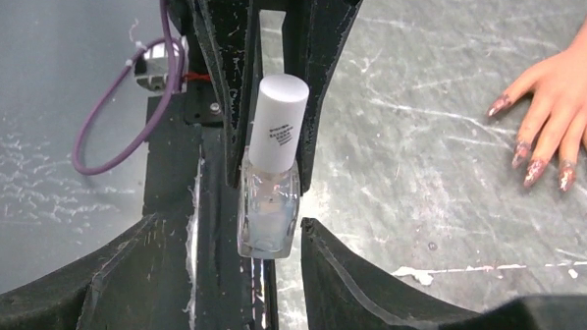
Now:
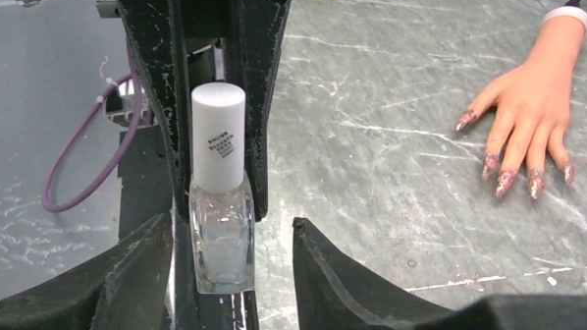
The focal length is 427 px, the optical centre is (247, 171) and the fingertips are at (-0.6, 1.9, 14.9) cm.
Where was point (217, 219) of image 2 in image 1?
[265, 195]
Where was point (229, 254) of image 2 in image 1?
[269, 225]
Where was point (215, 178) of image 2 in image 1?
[269, 160]
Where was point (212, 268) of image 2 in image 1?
[253, 234]
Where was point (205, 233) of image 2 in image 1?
[251, 205]
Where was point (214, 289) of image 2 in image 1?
[250, 253]
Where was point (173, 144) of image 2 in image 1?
[233, 122]
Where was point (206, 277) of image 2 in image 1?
[247, 240]
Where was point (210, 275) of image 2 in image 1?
[251, 240]
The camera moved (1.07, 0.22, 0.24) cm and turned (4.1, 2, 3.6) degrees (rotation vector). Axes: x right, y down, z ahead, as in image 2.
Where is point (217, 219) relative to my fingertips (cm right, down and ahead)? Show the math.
In image 1: (265, 195)
Lens distortion: small
Without the rotation = (265, 195) rotated by (-4.1, -2, -3.6) degrees = (253, 225)
Disparity in x = 253 − 217 = 36 px
Pixels from centre = 253 − 247 = 6 px
Depth = (focal length × move right − pixels from centre × move ahead) ÷ disparity = (427 × 1.07 − 6 × 0.24) ÷ 36 = (456.89 − 1.44) ÷ 36 = 455.45 ÷ 36 = 12.7 cm
Right of the camera = (x − centre x) × depth ÷ focal length = (217 − 247) × 12.7 ÷ 427 = -0.9 cm
Down from the camera = (y − centre y) × depth ÷ focal length = (219 − 171) × 12.7 ÷ 427 = 1.4 cm
From the fingertips = (right, down, depth) − fingertips = (-0.9, 1.4, 12.7) − (-0.6, 1.9, 14.9) = (-0.3, -0.5, -2.2) cm
Between the fingers? no
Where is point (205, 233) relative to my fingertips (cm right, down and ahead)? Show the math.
In image 1: (251, 205)
Lens distortion: small
Without the rotation = (251, 205) rotated by (-4.1, -2, -3.6) degrees = (239, 236)
Disparity in x = 239 − 205 = 34 px
Pixels from centre = 239 − 247 = -8 px
Depth = (focal length × move right − pixels from centre × move ahead) ÷ disparity = (427 × 1.07 − (-8) × 0.24) ÷ 34 = (456.89 − (-1.92)) ÷ 34 = 458.81 ÷ 34 = 13.5 cm
Right of the camera = (x − centre x) × depth ÷ focal length = (205 − 247) × 13.5 ÷ 427 = -1.3 cm
Down from the camera = (y − centre y) × depth ÷ focal length = (233 − 171) × 13.5 ÷ 427 = 2.0 cm
From the fingertips = (right, down, depth) − fingertips = (-1.3, 2.0, 13.5) − (-0.6, 1.9, 14.9) = (-0.7, 0.1, -1.4) cm
Between the fingers? maybe
